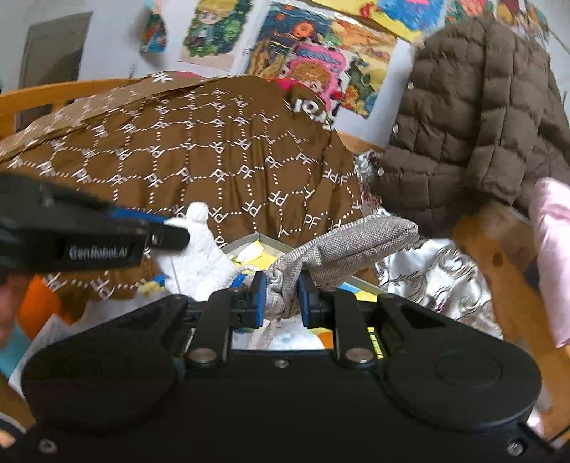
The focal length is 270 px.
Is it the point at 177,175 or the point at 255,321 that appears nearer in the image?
the point at 255,321

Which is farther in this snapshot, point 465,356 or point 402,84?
point 402,84

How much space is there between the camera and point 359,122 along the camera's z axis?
37.68 inches

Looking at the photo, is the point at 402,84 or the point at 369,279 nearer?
the point at 369,279

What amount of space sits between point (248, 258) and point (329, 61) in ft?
2.756

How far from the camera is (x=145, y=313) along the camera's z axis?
0.243ft

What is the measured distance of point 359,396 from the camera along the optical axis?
4.6 centimetres

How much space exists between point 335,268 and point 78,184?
547 mm

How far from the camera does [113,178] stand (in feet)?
1.500

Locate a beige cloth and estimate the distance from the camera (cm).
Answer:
(341, 246), 13.6 cm

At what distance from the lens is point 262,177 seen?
0.578 metres

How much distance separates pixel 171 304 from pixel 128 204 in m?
0.470

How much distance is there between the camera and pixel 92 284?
0.330m

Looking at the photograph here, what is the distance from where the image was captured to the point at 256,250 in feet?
1.637

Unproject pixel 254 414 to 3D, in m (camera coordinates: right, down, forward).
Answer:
(-0.007, 0.036, 0.042)

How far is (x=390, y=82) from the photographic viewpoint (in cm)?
87.0

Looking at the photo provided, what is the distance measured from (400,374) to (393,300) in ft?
0.135

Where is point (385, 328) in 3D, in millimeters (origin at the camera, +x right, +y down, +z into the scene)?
(30, 31, 77)
